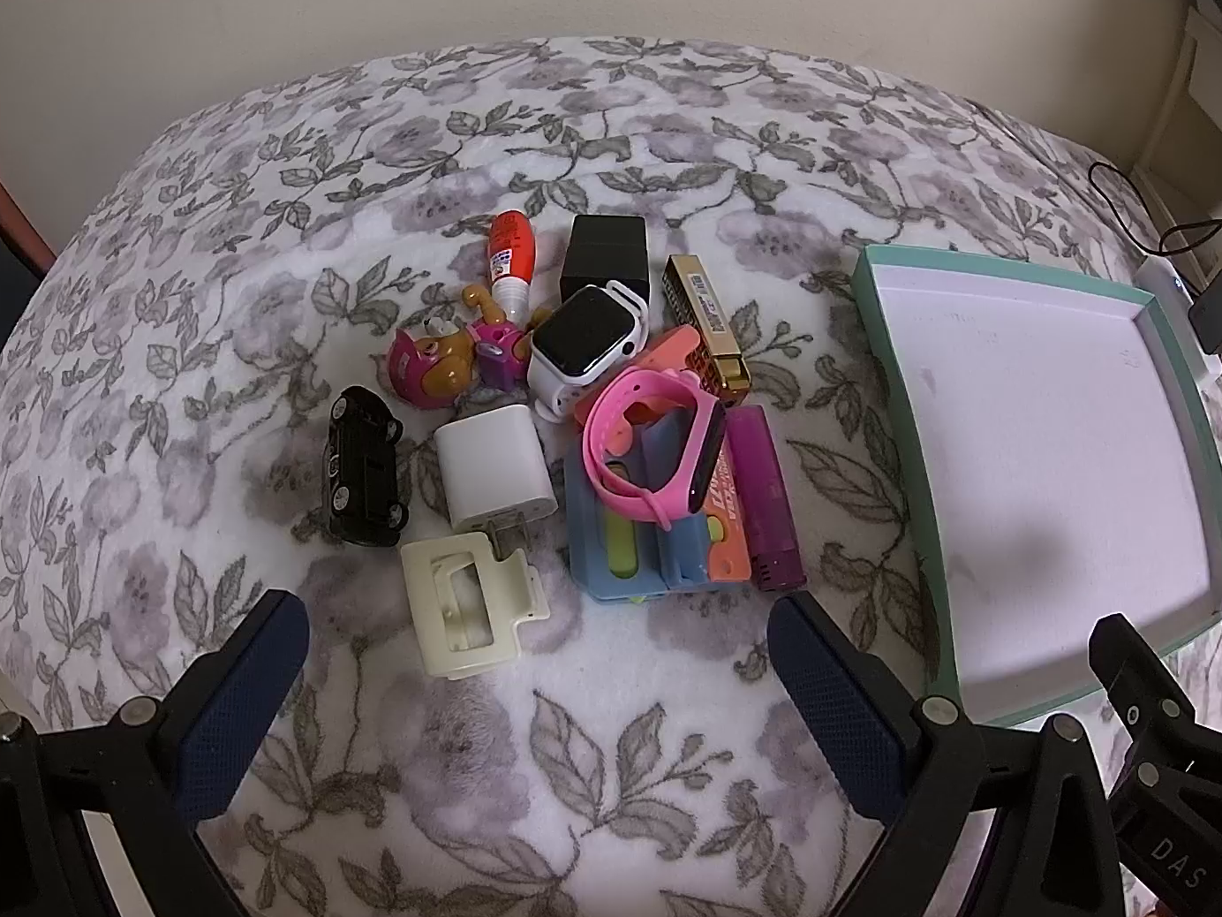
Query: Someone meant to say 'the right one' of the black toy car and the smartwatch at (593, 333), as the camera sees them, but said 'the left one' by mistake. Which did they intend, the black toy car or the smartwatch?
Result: The smartwatch
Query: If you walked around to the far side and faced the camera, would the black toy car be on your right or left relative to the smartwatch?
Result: Right
